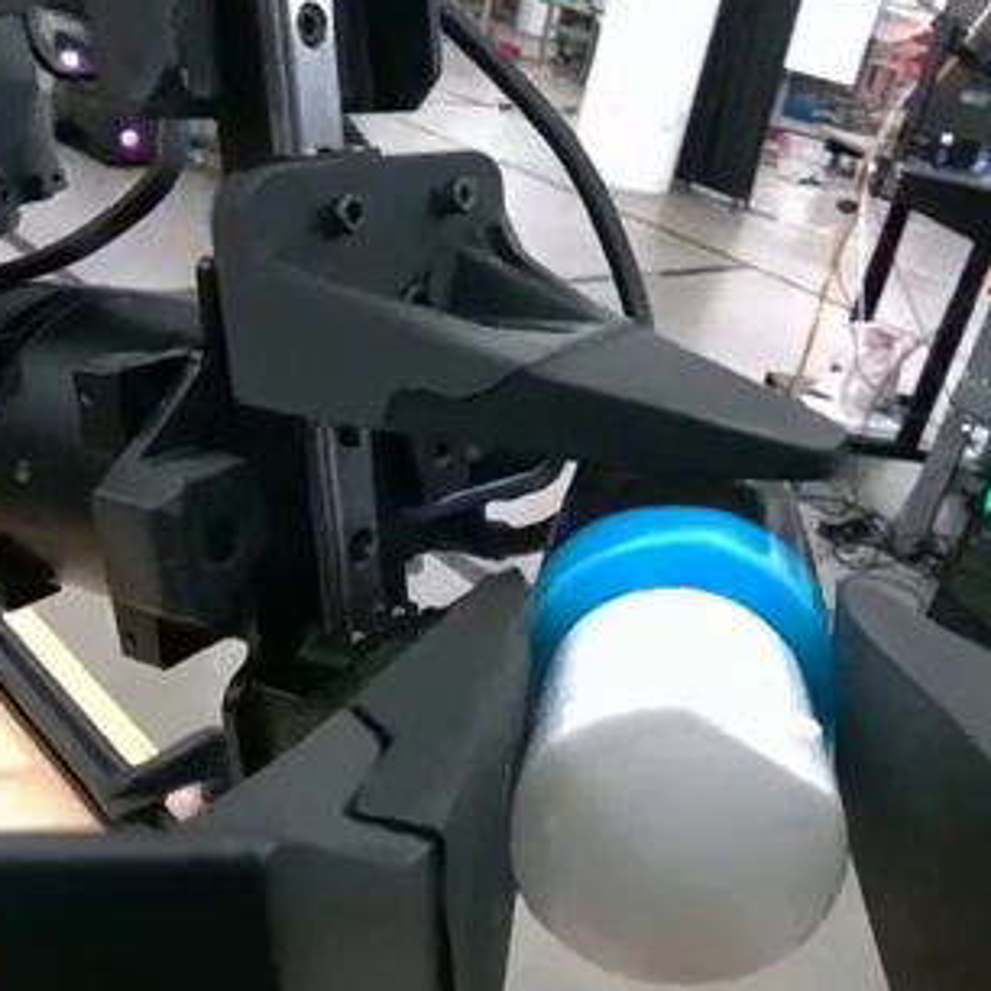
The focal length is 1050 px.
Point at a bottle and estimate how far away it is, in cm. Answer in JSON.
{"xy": [681, 843], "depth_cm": 8.3}
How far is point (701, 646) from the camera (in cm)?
9.0
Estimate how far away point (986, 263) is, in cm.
304.7
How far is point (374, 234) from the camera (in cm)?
14.9
